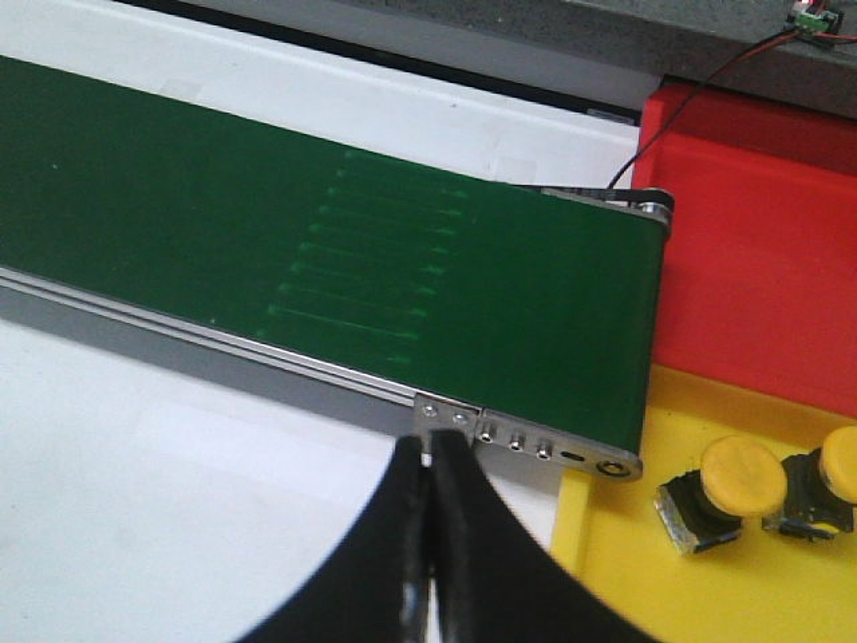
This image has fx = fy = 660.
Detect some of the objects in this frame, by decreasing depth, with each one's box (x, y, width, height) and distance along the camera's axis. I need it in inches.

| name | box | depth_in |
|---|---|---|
| green conveyor belt | [0, 59, 667, 394] | 14.1 |
| yellow bin | [552, 366, 305, 277] | 13.7 |

